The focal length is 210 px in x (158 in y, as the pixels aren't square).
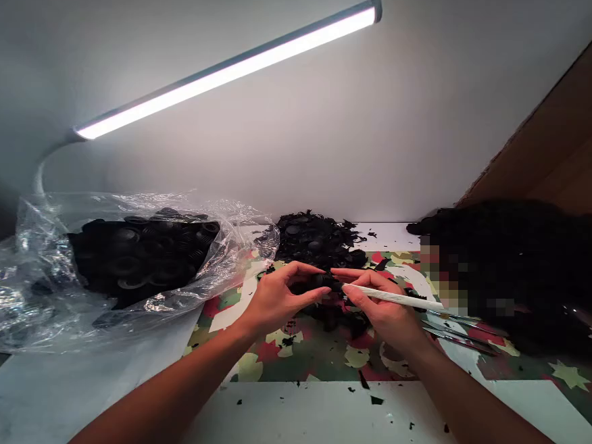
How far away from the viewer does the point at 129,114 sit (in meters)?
0.256

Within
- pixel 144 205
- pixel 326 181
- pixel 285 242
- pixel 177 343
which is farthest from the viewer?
pixel 326 181

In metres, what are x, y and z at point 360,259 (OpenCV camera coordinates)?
(0.136, 0.104, 0.444)

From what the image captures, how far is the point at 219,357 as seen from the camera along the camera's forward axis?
25.1cm

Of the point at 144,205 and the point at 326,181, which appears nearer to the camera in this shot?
the point at 144,205

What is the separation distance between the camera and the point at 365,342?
1.068 ft

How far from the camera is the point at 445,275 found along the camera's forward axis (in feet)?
1.405

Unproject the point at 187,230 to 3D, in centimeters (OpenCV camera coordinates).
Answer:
(-21.1, 2.2, 42.0)

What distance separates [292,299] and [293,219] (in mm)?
285

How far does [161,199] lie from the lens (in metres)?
0.429

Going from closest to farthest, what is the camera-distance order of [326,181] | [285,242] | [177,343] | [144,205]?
1. [177,343]
2. [144,205]
3. [285,242]
4. [326,181]

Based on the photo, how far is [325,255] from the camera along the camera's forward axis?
17.84 inches

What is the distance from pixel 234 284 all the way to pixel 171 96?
35.9cm

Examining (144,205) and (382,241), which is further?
(382,241)

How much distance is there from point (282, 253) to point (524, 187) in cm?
56.1

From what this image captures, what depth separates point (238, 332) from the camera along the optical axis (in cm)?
25.6

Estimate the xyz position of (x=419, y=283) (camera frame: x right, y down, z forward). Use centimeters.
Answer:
(24.3, 16.0, 41.0)

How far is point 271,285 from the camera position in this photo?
27.9 centimetres

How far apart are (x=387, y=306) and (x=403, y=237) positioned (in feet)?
1.108

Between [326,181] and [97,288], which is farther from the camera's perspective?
[326,181]

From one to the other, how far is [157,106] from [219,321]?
0.419 metres

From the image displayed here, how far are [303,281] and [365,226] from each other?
318 millimetres

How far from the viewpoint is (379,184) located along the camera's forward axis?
0.587 m
